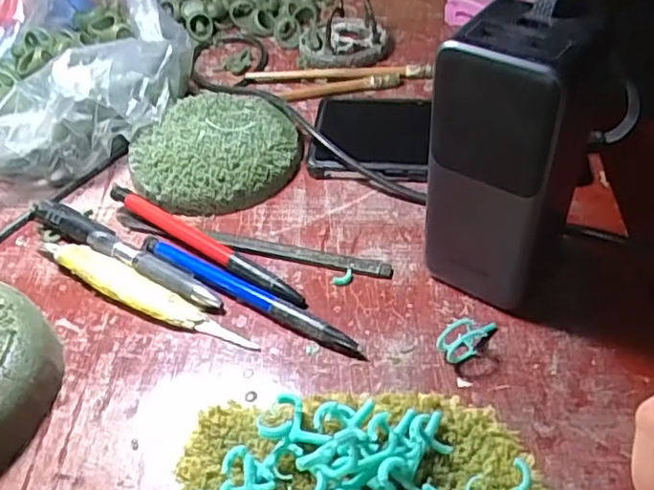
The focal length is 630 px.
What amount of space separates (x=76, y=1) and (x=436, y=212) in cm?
39.0

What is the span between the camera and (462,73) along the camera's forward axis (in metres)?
0.241

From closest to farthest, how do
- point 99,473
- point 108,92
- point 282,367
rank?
point 99,473
point 282,367
point 108,92

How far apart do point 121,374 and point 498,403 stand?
0.572ft

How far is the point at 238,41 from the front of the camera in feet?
1.768

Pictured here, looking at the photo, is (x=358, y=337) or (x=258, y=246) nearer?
(x=358, y=337)

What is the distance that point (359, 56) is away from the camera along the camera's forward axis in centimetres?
49.6

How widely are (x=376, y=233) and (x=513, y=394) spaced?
12.0 cm

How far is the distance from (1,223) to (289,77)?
22.8cm

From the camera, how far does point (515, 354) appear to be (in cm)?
29.3

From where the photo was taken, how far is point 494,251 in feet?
0.955

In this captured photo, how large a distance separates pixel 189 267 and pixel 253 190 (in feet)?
0.214

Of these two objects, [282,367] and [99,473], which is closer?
[99,473]

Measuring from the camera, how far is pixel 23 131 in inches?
14.56

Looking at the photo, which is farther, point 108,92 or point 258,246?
point 108,92

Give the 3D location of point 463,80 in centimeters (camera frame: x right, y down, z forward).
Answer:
(5.2, -6.2, 24.1)

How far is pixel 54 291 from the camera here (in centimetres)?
34.4

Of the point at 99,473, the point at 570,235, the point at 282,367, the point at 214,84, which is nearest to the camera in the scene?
the point at 99,473

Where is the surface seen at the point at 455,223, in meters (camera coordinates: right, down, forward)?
(0.060, -0.010, 0.297)

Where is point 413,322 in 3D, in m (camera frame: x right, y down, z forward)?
(0.043, 0.038, 0.312)

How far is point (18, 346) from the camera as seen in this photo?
28.0 cm

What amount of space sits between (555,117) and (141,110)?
0.272 m

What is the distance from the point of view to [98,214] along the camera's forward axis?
38.8 centimetres
